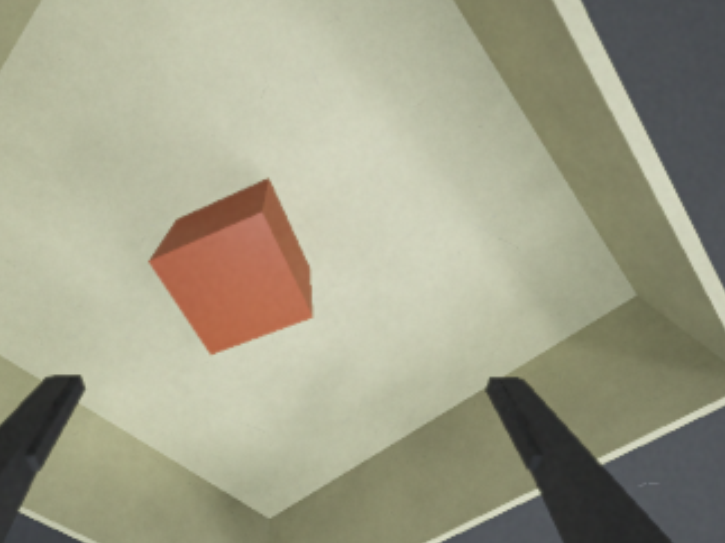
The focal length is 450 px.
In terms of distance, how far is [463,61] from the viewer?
0.160m

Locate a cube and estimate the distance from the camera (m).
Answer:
(236,268), 0.137 m

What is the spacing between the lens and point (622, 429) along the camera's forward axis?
0.170 meters

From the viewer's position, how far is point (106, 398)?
198 mm

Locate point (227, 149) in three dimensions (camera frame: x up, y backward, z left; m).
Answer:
(0.042, -0.159, 0.049)

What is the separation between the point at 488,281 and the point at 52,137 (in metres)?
0.174

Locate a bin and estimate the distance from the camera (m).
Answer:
(187, 93), 0.150 m

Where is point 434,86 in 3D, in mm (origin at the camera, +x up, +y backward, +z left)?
(59, -162, -22)

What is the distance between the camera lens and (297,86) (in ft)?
0.508

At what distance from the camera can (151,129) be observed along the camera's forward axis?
0.501 ft

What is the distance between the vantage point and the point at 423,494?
19.9 centimetres

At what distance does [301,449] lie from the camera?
8.97 inches

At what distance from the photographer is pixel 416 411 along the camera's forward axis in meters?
0.225
